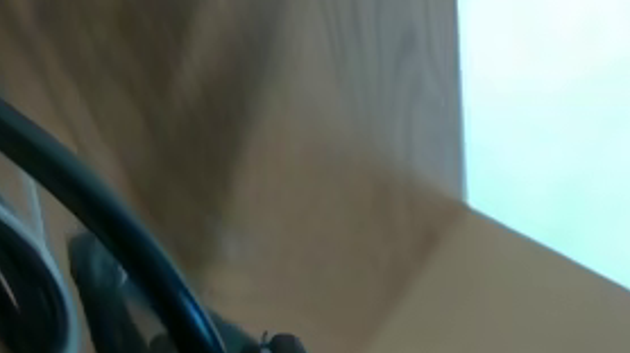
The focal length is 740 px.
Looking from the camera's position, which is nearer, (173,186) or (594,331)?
(173,186)

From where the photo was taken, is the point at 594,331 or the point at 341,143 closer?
the point at 341,143

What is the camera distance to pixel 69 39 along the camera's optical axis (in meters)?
0.32

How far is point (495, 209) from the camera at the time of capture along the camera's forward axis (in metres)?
1.00

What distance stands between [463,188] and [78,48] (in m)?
0.73

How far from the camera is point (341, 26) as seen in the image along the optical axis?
0.52 metres

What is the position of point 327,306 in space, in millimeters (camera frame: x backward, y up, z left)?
(-778, -132, -9)

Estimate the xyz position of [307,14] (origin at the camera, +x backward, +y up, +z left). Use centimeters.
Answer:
(-47.4, 10.5, 0.6)

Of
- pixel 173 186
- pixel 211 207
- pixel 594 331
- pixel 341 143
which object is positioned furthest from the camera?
pixel 594 331

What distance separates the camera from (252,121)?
0.48 meters

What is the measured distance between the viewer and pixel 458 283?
3.259ft

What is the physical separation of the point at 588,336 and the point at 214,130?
2.151 ft

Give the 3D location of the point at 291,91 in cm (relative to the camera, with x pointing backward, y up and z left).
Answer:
(-50.6, 5.9, 1.8)

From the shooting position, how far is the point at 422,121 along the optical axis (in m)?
0.75

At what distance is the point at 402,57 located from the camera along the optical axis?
24.81 inches

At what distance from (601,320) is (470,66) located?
0.39 m

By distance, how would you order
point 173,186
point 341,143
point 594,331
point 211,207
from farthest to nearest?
point 594,331, point 341,143, point 211,207, point 173,186

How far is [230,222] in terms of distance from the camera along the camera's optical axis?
20.62 inches

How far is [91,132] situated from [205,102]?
8.5cm

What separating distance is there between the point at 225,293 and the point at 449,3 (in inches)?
12.48

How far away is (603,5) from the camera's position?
572 millimetres

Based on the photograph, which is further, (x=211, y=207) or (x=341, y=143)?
(x=341, y=143)

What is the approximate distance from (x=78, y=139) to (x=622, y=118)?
1.650 feet
